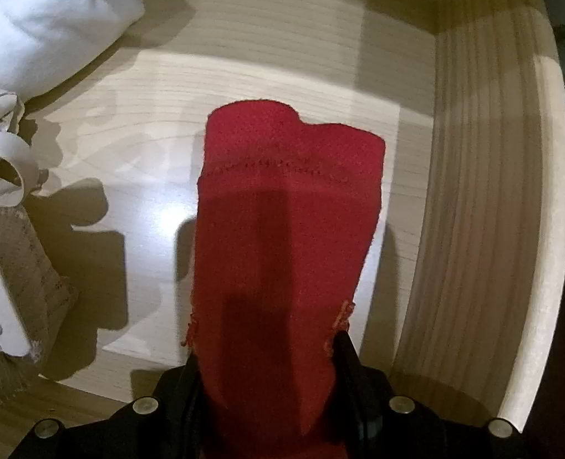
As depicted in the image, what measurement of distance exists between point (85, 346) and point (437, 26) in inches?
9.03

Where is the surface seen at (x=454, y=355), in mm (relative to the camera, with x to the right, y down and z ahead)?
(62, 43, 104)

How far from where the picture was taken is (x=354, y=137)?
104mm

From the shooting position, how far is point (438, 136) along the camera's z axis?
13.8cm

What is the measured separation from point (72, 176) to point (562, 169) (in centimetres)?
17.6

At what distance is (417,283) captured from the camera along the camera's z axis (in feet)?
0.45

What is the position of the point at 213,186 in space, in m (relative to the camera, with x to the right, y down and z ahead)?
(-0.019, -0.012, 0.093)

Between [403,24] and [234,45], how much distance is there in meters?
0.09

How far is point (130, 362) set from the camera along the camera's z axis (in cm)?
12.3

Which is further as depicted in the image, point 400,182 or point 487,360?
point 400,182

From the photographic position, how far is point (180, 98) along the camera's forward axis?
5.06 inches

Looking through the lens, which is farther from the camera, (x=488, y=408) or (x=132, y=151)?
(x=132, y=151)

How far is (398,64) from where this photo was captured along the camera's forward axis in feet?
0.47

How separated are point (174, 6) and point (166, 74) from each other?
0.04m

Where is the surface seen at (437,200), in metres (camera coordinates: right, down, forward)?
(0.065, -0.013, 0.133)

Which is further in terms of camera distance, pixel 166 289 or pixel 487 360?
pixel 166 289

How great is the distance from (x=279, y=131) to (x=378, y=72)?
78 mm

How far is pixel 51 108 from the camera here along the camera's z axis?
120 millimetres

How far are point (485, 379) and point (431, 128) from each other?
0.357 ft

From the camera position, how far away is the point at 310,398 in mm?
84

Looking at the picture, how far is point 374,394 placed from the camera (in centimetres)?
7.8
